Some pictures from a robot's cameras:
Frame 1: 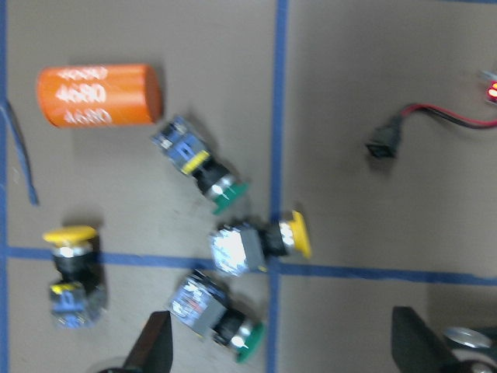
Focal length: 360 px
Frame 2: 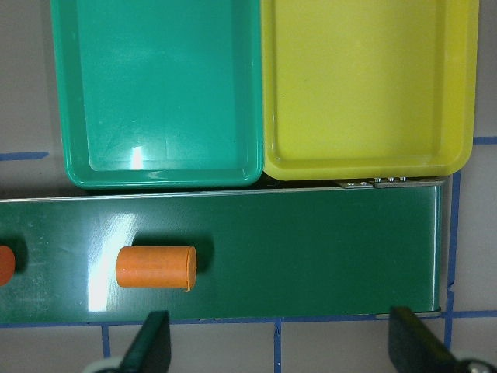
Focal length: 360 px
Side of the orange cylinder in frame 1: left.
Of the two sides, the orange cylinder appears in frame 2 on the left.
